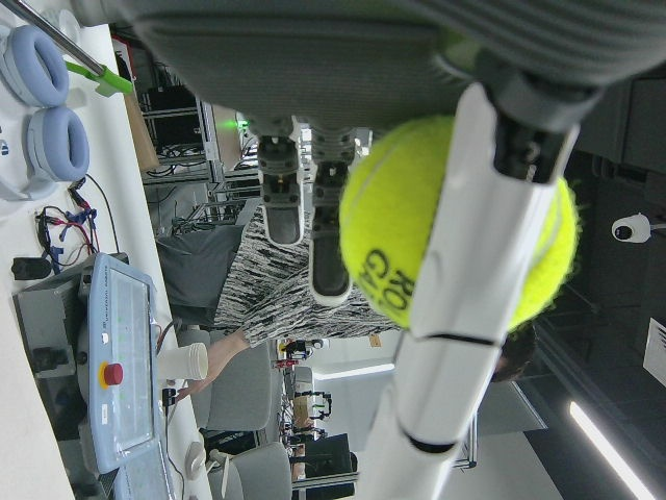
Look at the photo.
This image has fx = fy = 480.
What's nearer the camera in this picture, point (317,117) or point (472,149)?
=> point (472,149)
What's nearer the camera in this picture, the ball at (400,208) or point (21,69)?
=> the ball at (400,208)
What's nearer the camera in this picture, point (128,128) or point (63,483)?
=> point (63,483)
What's nearer the camera in this picture, point (301,219) or point (377,131)?
=> point (377,131)
how far between point (377,131) and the ball at (400,208)
=> 0.026 m
